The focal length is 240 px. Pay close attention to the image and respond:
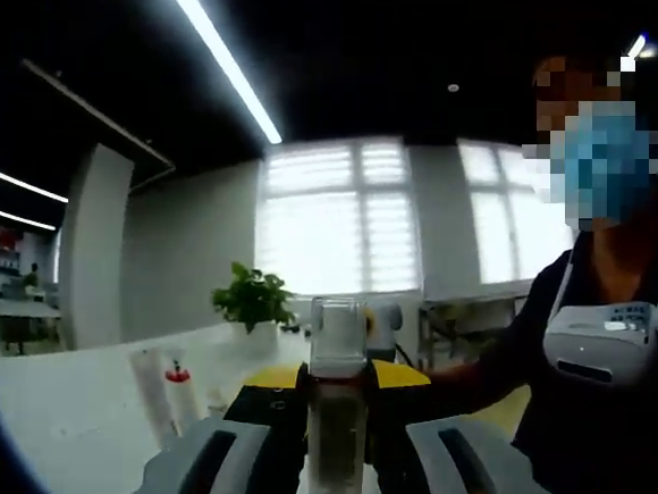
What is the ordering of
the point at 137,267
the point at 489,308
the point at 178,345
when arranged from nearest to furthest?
the point at 178,345, the point at 489,308, the point at 137,267

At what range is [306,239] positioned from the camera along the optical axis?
254.9 centimetres

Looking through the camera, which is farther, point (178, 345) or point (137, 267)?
point (137, 267)

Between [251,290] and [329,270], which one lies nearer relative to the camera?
[251,290]

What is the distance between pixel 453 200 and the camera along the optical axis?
235.5 cm

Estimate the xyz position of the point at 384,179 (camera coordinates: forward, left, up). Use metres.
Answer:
(2.542, -0.604, 0.741)

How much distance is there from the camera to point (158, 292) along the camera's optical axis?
2598 millimetres

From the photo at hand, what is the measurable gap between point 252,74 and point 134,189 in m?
2.843

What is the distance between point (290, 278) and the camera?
8.182ft

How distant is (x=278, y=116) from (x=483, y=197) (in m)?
2.508

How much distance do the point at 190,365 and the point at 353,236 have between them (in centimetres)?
203.1

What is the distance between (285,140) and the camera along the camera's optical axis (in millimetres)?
2768

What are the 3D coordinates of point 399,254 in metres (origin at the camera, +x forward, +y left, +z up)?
(2.389, -0.724, -0.080)

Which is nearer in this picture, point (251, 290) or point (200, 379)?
point (200, 379)

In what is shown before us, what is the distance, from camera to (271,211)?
2661 millimetres

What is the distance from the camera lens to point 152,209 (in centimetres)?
286.8

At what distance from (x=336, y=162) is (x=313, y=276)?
51.33 inches

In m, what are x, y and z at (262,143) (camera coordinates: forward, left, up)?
(2.750, 0.836, 1.298)

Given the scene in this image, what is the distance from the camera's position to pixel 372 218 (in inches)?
98.13

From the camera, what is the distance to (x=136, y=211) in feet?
9.590

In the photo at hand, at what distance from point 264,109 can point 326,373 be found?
2267 millimetres

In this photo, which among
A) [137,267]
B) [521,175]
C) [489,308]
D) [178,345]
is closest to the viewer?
[178,345]

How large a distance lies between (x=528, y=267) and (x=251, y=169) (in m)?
3.531
